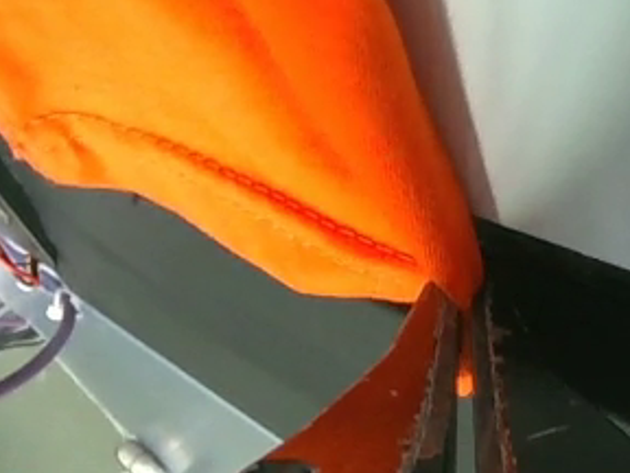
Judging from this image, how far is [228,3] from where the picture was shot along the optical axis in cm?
13.9

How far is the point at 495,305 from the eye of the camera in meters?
0.13

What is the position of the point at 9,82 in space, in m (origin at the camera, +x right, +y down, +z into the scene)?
(-0.066, -0.033, 0.202)

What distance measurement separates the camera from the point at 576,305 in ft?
0.44

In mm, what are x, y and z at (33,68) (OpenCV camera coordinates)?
(-59, -35, 197)

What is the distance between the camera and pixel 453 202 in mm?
131

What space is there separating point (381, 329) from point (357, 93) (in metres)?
0.08

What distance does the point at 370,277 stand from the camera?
0.16 m

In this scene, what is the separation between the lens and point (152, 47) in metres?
0.16

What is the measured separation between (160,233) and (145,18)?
0.372ft

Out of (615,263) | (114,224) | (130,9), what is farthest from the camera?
(114,224)

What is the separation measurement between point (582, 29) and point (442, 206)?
3.9 cm

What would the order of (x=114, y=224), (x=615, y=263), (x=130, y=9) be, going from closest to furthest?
(x=615, y=263) < (x=130, y=9) < (x=114, y=224)

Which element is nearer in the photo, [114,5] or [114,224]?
[114,5]

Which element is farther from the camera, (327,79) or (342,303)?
(342,303)

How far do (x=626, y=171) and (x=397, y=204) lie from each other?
1.57 inches

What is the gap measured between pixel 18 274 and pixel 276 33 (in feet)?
1.06

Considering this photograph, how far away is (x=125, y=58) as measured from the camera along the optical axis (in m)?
0.17

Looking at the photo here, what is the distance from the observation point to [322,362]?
0.749 ft

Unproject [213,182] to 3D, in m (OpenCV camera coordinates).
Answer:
(-0.019, -0.010, 0.172)

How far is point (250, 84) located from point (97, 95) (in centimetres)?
5.4

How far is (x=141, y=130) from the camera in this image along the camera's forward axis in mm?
186
